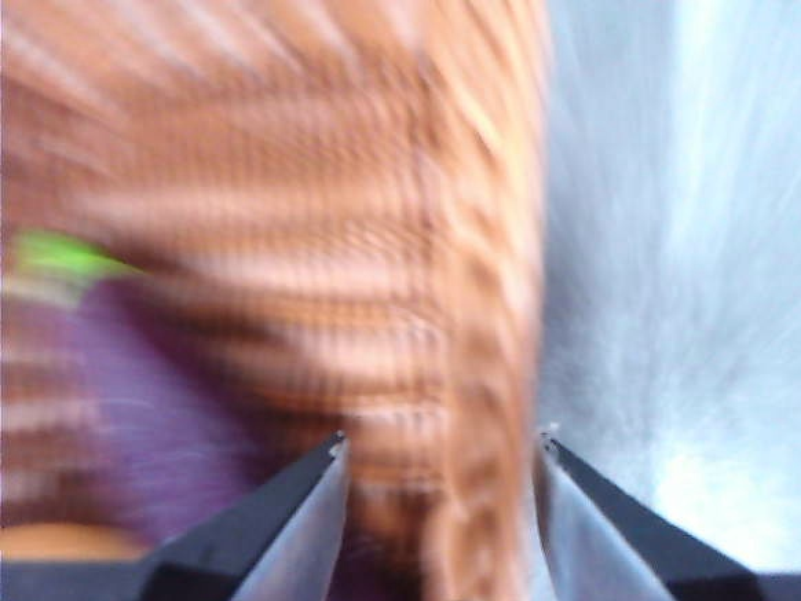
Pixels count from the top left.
how far is the eggplant at (123, 411) away from the gripper tips
(Unit: m)

approx. 0.087 m

need the TCP aimed at the basket at (414, 248), camera frame up or down?

up

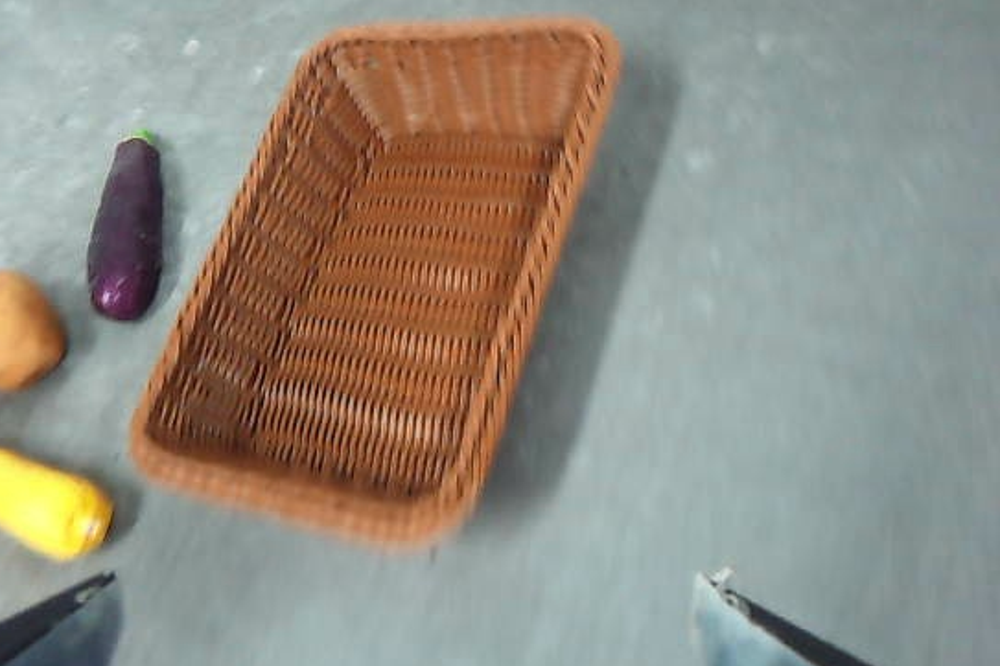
how far is the basket at (387, 273) away from the gripper tips
(Unit: m)

approx. 0.361 m

